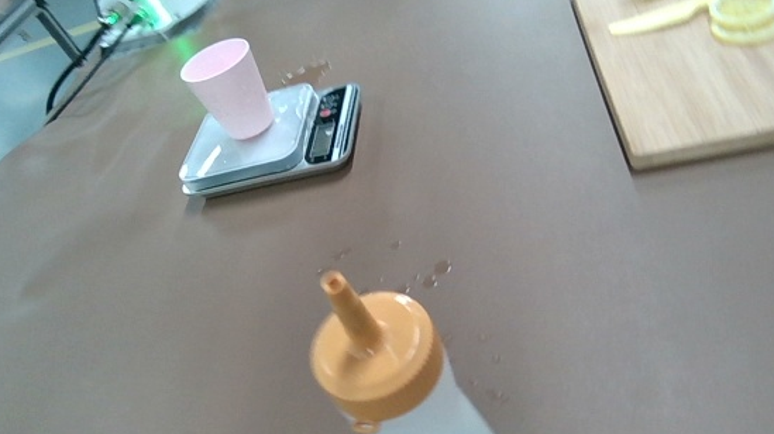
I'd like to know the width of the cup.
approximately 6.6 centimetres
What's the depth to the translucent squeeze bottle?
approximately 21.3 centimetres
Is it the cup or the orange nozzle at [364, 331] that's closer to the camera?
the orange nozzle
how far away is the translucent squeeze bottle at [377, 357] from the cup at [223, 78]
approximately 42.5 centimetres
